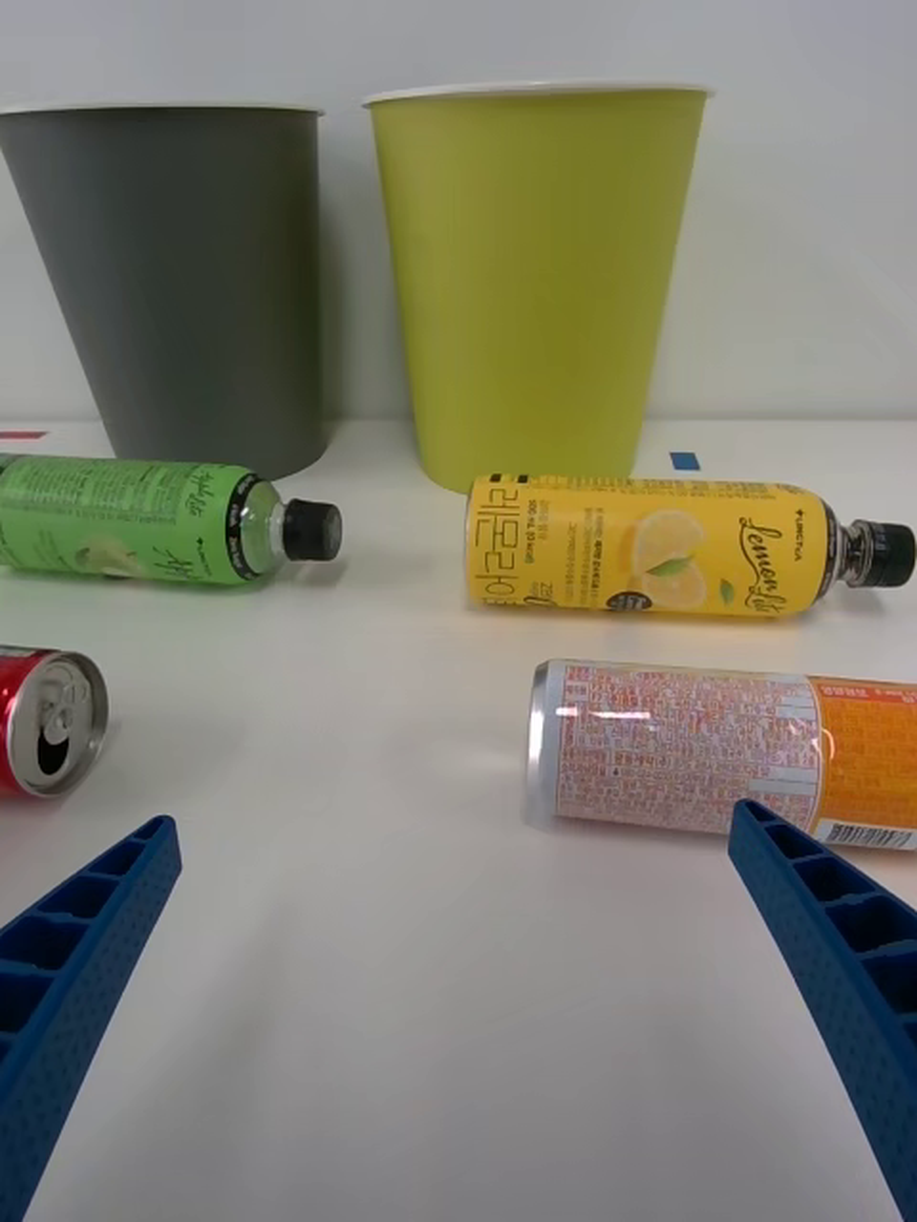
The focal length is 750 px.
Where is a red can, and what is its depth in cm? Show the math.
Position in the image: (41, 722)
Opposite edges: (54, 652), (54, 795)
Size in pixels = 795 - 652 = 143 px
Physical size: about 5.2 cm
Distance = focal length * physical size / size in pixels = 750 * 5.2 / 143 = 27.3 cm
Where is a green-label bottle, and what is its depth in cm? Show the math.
Position in the image: (142, 522)
Opposite edges: (167, 583), (172, 463)
Size in pixels = sqrt((172 - 167)^2 + (583 - 463)^2) = 120 px
Physical size: about 6.3 cm
Distance = focal length * physical size / size in pixels = 750 * 6.3 / 120 = 39.4 cm
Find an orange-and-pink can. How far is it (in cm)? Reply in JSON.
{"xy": [707, 745], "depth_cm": 22.7}
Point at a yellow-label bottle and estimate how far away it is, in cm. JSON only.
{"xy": [660, 550], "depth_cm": 33.8}
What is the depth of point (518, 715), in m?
0.310
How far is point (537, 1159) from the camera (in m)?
0.172
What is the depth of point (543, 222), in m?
0.400
